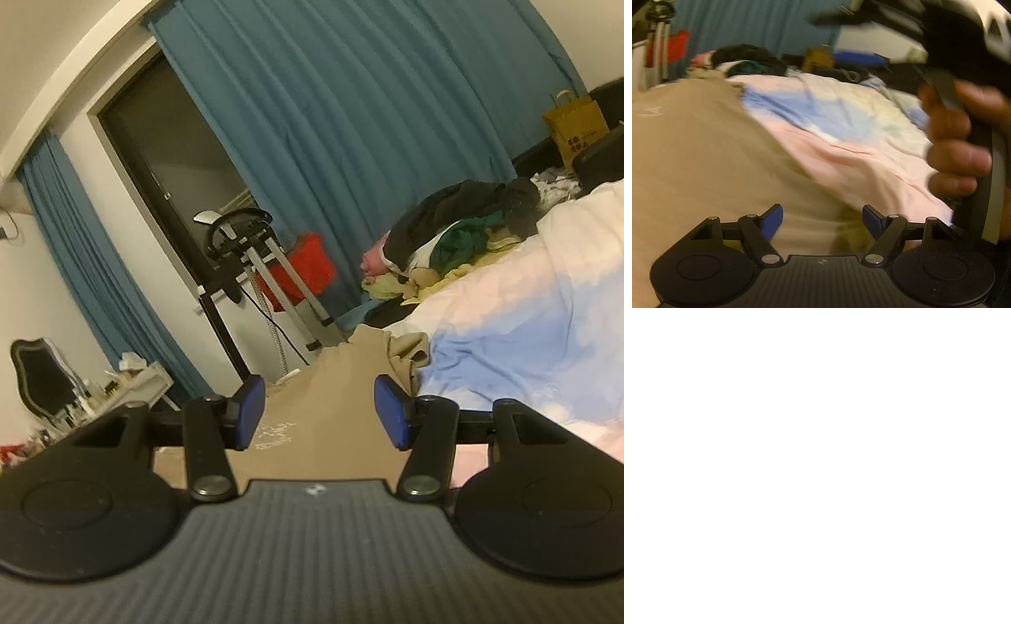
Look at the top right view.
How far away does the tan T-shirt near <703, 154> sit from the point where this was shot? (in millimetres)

It's roughly 212 millimetres from the lens.

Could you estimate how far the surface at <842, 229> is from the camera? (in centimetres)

Maybe 19 centimetres.

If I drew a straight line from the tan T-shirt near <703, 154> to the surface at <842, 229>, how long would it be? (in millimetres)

That's roughly 215 millimetres.

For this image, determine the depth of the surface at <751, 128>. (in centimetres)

About 29 centimetres.

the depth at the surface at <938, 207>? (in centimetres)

27 centimetres or so.

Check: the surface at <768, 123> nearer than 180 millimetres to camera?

No.

